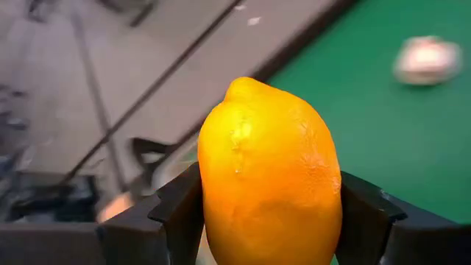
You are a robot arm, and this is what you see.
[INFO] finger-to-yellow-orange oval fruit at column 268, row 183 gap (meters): 0.038
